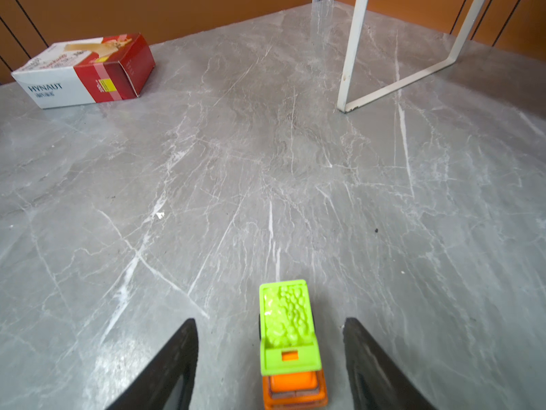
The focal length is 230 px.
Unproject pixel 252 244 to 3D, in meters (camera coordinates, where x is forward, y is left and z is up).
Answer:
(0.169, 0.016, -0.027)

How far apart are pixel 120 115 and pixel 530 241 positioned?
0.41 m

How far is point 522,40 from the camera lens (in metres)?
0.34

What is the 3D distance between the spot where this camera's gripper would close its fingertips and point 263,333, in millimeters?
18

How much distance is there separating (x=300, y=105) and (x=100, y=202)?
22.8 centimetres

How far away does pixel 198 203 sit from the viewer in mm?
194

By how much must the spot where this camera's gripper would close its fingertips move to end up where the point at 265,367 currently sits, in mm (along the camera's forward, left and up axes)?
(4, 1, -17)

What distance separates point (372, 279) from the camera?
0.15 m

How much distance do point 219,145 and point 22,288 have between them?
18.0cm

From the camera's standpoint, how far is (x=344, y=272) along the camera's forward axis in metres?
0.15

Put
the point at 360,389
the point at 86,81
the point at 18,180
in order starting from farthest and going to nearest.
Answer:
the point at 86,81 → the point at 18,180 → the point at 360,389

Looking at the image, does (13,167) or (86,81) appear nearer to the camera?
(13,167)

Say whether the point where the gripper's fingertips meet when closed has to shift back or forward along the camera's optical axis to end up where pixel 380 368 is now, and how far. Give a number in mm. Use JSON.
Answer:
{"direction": "back", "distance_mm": 27}

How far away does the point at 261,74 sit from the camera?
0.33 m

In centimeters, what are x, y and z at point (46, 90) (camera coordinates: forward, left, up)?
(28.6, 29.1, 13.8)

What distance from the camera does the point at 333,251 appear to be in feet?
0.53

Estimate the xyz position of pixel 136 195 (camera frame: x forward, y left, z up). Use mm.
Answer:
(203, 121, 8)

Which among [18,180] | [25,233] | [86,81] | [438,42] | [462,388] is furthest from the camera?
[438,42]

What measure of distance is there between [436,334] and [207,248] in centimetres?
14.8

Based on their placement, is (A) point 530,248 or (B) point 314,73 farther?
(B) point 314,73

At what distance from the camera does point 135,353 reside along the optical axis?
132 mm

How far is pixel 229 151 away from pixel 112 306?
15.1 centimetres

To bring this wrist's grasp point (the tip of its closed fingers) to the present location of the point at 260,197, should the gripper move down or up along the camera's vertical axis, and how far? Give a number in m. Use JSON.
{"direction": "up", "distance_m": 0.053}

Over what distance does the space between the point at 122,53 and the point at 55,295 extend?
284 mm

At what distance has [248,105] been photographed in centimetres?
28.1

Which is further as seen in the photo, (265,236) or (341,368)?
(265,236)

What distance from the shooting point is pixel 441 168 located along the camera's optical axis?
0.20 meters
